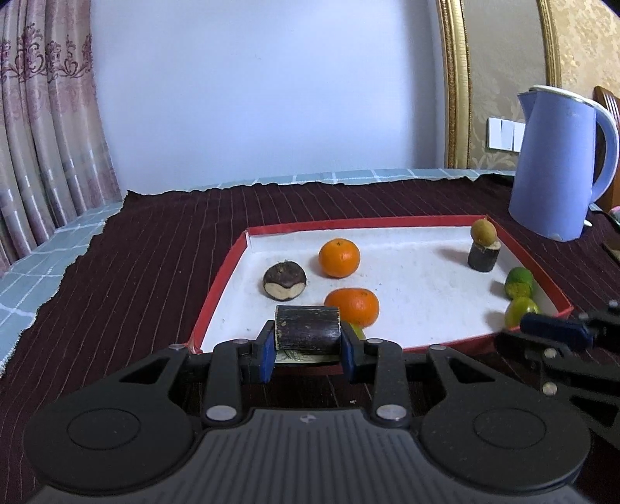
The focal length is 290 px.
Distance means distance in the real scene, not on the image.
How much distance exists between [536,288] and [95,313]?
487 millimetres

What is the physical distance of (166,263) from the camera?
35.8 cm

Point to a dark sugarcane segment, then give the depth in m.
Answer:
[308, 328], 0.131 m

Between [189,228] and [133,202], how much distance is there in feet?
0.959

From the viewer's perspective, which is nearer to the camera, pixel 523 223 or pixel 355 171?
pixel 523 223

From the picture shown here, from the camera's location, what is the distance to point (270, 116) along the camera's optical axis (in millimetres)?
812

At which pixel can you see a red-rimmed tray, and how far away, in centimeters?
(217, 287), 25.7 centimeters

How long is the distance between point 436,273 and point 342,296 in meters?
0.129

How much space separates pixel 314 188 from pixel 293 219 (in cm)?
13.4

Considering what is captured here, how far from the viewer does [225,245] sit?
0.384 metres

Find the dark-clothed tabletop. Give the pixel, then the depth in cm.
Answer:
(155, 240), 42.2 cm

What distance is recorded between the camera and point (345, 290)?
0.725 ft

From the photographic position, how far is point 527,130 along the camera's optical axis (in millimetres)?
319

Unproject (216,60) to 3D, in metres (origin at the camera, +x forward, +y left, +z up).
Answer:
(0.724, 0.286, 0.616)

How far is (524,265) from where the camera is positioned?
9.73 inches

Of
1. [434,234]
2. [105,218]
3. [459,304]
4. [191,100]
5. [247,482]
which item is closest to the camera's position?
[247,482]

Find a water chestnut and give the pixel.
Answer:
[284,280]

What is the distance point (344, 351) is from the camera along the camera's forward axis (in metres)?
0.116

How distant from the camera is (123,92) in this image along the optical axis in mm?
783

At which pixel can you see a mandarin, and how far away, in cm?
(353, 310), 21.1 cm

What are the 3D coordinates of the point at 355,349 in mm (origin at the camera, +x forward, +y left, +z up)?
(105, -18, -35)

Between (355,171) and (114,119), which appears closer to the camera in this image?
(355,171)
